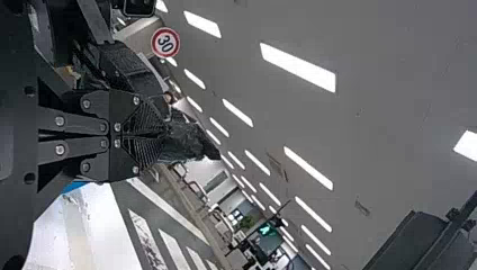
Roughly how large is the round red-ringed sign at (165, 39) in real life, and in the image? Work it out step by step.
Physical size ≈ 45.2 cm
Opposite edges: (165, 27), (165, 57)
Size in the image = 57 − 27 = 30 px
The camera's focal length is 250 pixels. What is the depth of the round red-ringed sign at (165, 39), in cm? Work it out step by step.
Distance from the camera = focal length × physical size ÷ size in the image = 250 × 45.2 ÷ 30 = 376.7 cm
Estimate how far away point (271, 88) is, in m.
3.963
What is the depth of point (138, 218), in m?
3.257
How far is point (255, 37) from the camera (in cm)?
341.1
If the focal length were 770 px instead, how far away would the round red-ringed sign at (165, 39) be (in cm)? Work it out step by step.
Distance from the camera = focal length × physical size ÷ size in the image = 770 × 45.2 ÷ 30 = 1160.1 cm
